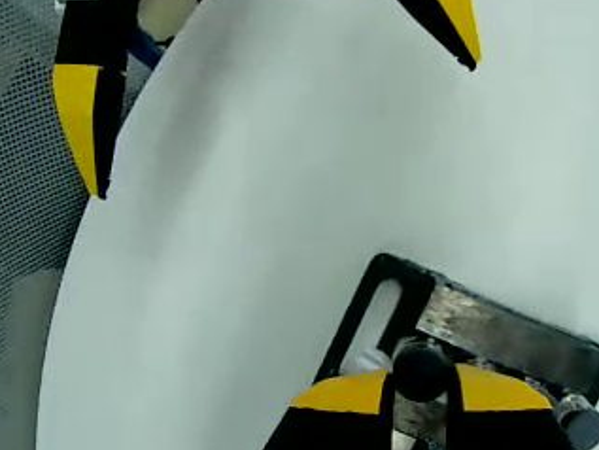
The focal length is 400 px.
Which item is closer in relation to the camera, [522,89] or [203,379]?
[522,89]

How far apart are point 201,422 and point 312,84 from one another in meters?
0.197

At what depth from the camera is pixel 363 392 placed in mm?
90

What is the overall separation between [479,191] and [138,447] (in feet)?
0.830

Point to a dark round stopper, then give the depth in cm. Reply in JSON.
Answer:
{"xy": [418, 363], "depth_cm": 11.8}

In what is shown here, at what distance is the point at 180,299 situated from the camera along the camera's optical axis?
0.701 feet

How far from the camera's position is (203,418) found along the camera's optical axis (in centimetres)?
20.3

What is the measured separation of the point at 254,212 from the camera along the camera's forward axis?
0.681 feet

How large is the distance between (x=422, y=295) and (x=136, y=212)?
16.7 centimetres

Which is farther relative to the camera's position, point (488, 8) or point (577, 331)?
point (488, 8)

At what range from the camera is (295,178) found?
0.669ft

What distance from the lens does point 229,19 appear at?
230 mm

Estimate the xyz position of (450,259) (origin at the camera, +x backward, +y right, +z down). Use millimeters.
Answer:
(-179, 71, 18)

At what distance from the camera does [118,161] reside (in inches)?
9.35

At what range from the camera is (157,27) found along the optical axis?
3.717 feet

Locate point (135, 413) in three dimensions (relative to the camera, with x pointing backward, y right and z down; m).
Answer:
(-0.216, -0.108, 0.116)

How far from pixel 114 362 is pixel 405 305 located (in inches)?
7.10
